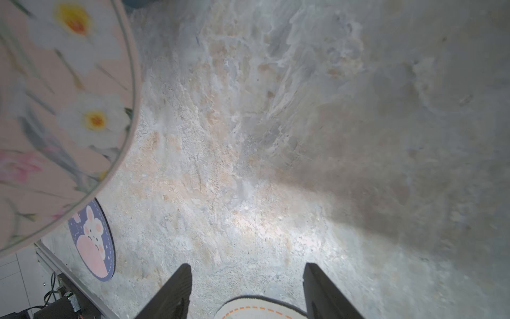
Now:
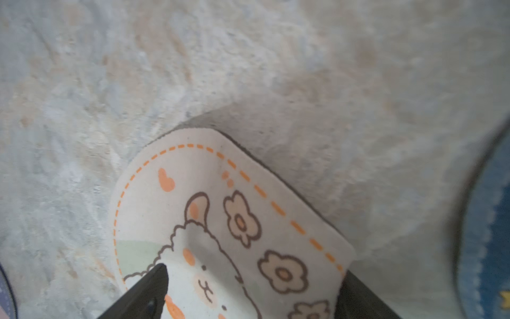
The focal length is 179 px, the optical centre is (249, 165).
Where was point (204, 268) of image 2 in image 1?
out of view
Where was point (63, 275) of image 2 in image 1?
[157, 282]
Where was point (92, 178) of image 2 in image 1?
[199, 256]
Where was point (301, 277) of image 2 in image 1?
out of view
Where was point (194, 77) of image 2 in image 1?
[291, 266]
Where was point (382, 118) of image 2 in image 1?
out of view
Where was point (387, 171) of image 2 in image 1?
out of view
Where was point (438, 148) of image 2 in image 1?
out of view
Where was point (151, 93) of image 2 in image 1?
[259, 251]
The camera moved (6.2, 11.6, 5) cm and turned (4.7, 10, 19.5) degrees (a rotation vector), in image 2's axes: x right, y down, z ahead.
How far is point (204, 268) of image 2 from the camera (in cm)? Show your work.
Match in image 1: out of view, so can't triangulate
Estimated depth ≈ 9.7 cm
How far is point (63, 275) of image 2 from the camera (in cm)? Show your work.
Match in image 1: (157, 282)
Lens distortion: small, but non-square pixels can throw off triangulation
Estimated depth ≈ 16.0 cm
